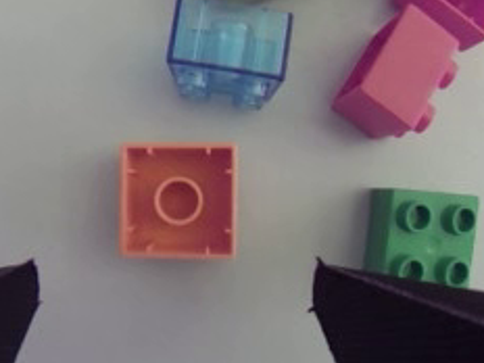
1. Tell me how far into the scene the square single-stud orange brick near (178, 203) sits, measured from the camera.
5 in
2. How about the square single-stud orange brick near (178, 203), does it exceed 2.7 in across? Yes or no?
No
